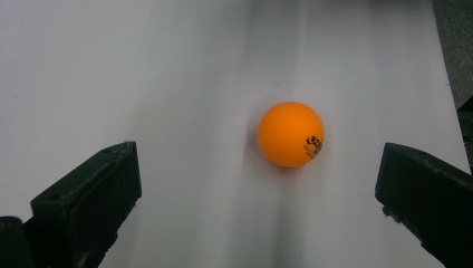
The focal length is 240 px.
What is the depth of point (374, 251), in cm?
14.3
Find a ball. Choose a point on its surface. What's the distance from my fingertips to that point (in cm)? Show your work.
Where the fingertips would meet: at (257, 150), depth ≈ 11.4 cm
Ball: at (290, 134), depth ≈ 13.5 cm
Ahead = object depth - fingertip depth = 13.5 - 11.4 = 2.1 cm
Right of the fingertips ≈ 2.0 cm
Down from the fingertips ≈ -0.7 cm
Distance = sqrt(ahead^2 + right^2 + down^2) = sqrt(2.1^2 + 2.0^2 + (-0.7)^2) = 3.0 cm
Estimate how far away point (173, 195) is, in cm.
16.6
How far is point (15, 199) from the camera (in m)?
0.175
